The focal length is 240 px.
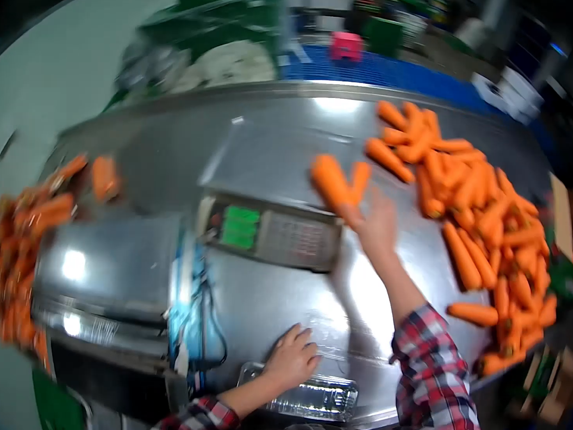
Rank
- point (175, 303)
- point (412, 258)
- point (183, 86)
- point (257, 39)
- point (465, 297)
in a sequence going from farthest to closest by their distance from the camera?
point (257, 39) > point (183, 86) > point (412, 258) > point (465, 297) > point (175, 303)

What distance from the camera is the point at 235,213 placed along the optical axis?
1.739ft

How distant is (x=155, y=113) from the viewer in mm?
1347

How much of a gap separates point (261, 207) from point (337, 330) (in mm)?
312

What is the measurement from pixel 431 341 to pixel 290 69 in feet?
7.162

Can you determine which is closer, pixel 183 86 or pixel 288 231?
pixel 288 231

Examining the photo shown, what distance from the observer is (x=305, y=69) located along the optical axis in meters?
2.015

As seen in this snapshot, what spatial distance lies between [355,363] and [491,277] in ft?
1.428

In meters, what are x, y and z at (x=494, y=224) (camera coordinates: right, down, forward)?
(0.589, 0.020, 0.492)

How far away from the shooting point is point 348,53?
203.0 cm

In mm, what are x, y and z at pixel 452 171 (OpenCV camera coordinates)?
(498, -138, 592)

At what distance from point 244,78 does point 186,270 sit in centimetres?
154.9

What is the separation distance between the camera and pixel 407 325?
0.967ft

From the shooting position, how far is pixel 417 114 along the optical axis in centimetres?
74.6

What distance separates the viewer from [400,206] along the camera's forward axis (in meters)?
0.655

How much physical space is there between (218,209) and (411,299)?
1.428 ft

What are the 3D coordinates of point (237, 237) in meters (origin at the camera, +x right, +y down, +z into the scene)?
(-0.112, 0.051, 0.536)

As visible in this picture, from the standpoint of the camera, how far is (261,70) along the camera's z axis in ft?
5.172

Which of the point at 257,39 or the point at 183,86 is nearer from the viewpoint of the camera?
the point at 183,86

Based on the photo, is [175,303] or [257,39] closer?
[175,303]

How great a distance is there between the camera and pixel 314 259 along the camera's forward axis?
51.6 cm

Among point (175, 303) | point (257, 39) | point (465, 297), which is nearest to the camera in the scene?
point (175, 303)

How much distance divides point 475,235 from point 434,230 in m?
0.134
